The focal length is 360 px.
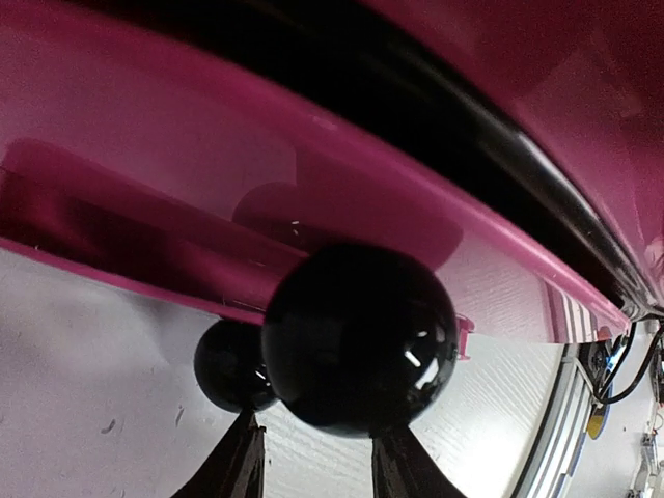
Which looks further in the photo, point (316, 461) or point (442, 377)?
point (316, 461)

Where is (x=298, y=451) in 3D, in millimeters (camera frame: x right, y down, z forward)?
(-11, 91, 137)

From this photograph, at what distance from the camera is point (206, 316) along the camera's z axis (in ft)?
0.43

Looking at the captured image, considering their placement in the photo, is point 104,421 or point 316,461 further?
point 316,461

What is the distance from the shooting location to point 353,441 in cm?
15.0

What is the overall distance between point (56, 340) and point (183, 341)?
0.163ft

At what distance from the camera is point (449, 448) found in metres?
0.18

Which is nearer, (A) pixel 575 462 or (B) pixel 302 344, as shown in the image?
(B) pixel 302 344

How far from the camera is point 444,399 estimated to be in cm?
18.3

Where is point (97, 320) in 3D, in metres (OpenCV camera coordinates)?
(-0.082, 0.028, 0.109)

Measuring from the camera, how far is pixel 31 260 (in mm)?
99

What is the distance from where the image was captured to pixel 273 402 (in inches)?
4.17

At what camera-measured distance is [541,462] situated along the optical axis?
0.21 metres

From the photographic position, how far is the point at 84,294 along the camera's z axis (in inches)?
4.27

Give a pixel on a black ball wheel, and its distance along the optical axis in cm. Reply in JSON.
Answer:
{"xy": [358, 337], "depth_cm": 6.0}

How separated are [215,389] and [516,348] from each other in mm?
216

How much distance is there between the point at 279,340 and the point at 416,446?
41 millimetres

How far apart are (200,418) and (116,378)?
1.41 inches
